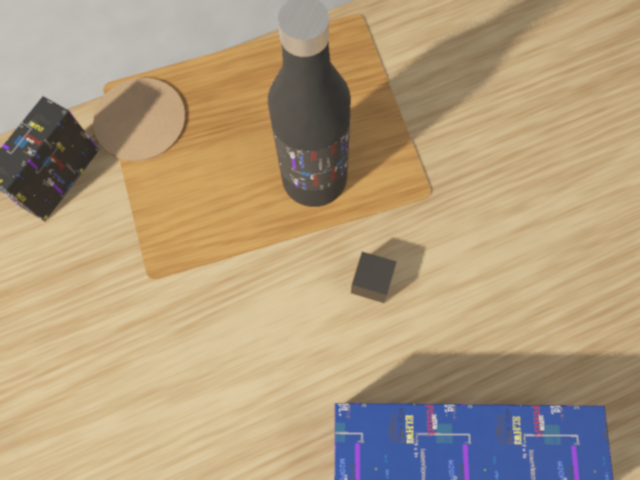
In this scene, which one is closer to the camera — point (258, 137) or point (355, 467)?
point (355, 467)

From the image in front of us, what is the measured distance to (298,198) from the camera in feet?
1.937

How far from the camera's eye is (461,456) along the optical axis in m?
0.468

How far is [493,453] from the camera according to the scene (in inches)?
18.43

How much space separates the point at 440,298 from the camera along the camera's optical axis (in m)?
0.576

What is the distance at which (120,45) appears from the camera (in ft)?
3.592

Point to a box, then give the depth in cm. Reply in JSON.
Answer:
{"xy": [44, 158], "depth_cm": 55.6}

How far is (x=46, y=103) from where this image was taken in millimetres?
556

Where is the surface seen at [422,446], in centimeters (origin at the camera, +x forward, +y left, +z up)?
(47.1, -7.2, -14.5)

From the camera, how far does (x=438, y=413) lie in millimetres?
477

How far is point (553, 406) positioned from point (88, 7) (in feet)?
2.824

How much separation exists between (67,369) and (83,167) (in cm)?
18.3

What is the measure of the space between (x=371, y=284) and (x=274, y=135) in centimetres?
14.5

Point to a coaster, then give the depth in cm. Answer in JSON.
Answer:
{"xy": [139, 119], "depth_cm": 62.8}

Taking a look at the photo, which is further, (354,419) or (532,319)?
(532,319)

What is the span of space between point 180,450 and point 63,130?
0.282 m

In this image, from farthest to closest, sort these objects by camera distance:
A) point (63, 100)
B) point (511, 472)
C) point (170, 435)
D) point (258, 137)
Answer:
point (63, 100), point (258, 137), point (170, 435), point (511, 472)

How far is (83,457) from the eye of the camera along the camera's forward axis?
1.774ft

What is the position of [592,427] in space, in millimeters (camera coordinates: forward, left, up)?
(472, -192, -132)
